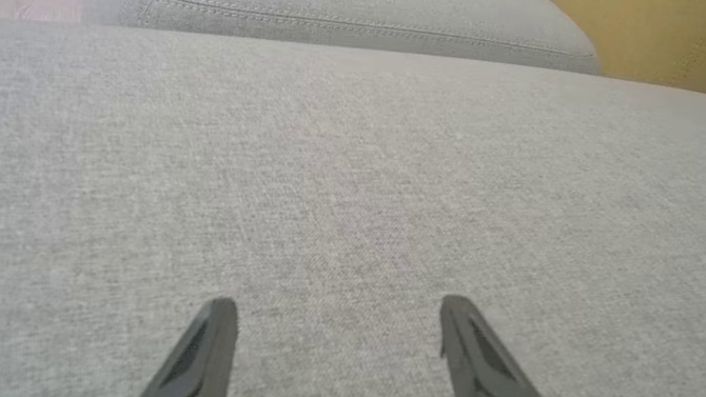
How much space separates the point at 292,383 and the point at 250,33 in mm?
398

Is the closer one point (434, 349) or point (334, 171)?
point (434, 349)

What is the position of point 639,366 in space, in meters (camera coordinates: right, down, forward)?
(0.082, 0.048, 0.144)

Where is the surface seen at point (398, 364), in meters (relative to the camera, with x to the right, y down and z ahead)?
(0.011, 0.041, 0.123)

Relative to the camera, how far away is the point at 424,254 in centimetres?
15.8

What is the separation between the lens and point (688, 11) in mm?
624

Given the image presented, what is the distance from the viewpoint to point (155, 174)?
160 millimetres

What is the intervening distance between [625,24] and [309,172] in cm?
65.4

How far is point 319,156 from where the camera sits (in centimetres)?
19.0

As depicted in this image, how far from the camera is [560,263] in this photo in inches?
6.77

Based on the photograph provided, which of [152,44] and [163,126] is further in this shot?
[152,44]

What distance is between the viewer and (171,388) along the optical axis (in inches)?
2.95

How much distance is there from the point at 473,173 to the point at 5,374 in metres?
0.167

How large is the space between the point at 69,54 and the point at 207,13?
24.2cm

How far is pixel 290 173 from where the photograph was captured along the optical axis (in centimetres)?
17.7

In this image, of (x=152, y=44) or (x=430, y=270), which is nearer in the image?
(x=430, y=270)

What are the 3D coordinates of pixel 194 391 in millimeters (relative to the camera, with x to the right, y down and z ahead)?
(-24, 29, 75)

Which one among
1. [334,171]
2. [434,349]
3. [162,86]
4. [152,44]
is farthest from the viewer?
[152,44]

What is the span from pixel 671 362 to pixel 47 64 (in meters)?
0.247

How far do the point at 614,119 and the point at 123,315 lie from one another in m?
0.290

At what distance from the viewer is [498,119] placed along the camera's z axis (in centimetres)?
26.0

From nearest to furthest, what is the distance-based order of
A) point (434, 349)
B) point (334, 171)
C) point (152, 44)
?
point (434, 349)
point (334, 171)
point (152, 44)

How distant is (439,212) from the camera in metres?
0.179
